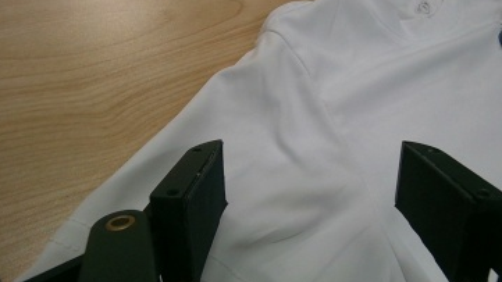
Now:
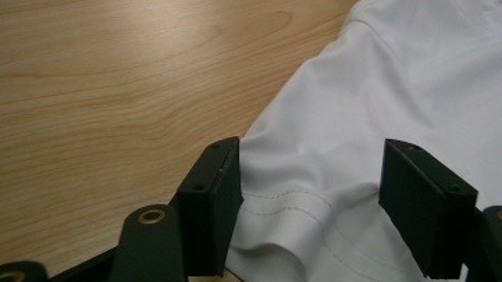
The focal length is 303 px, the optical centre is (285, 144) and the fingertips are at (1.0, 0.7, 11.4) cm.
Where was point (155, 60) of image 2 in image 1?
[101, 45]
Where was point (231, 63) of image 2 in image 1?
[182, 51]
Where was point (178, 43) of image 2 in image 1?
[127, 28]
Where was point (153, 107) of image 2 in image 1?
[102, 95]
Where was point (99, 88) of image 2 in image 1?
[40, 74]
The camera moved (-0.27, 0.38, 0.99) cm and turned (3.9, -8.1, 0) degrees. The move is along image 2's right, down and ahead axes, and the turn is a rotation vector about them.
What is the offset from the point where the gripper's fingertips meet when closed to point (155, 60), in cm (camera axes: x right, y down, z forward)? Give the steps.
In image 1: (101, 45)
Lens distortion: small
Corrected for the turn = (101, 45) rotated by (-3.9, 8.1, 0) degrees = (158, 73)
Disparity in y = 73 - 60 = 13 px
Pixels from centre = 73 - 144 = -71 px
Depth = (focal length * move down - pixels from centre * move ahead) / disparity = (303 * 0.38 - (-71) * 0.99) / 13 = (115.14 - (-70.29)) / 13 = 185.43 / 13 = 14.3 cm
Right of the camera = (x - centre x) * depth / focal length = (155 - 285) * 14.3 / 303 = -6.1 cm
Down from the camera = (y - centre y) * depth / focal length = (60 - 144) * 14.3 / 303 = -4.0 cm
From the fingertips = (right, down, depth) - fingertips = (-6.1, -4.0, 14.3) - (1.0, 0.7, 11.4) = (-7.1, -4.7, 2.9) cm
Would the fingertips close on that exact spot? no
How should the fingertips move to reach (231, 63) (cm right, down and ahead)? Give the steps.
In image 1: (182, 51)
Lens distortion: small
Corrected for the turn = (182, 51) rotated by (-3.9, 8.1, 0) degrees = (229, 76)
Disparity in y = 76 - 63 = 13 px
Pixels from centre = 76 - 144 = -68 px
Depth = (focal length * move down - pixels from centre * move ahead) / disparity = (303 * 0.38 - (-68) * 0.99) / 13 = (115.14 - (-67.32)) / 13 = 182.46 / 13 = 14.0 cm
Right of the camera = (x - centre x) * depth / focal length = (231 - 285) * 14.0 / 303 = -2.5 cm
Down from the camera = (y - centre y) * depth / focal length = (63 - 144) * 14.0 / 303 = -3.7 cm
From the fingertips = (right, down, depth) - fingertips = (-2.5, -3.7, 14.0) - (1.0, 0.7, 11.4) = (-3.5, -4.4, 2.6) cm
Would the fingertips close on that exact spot? no
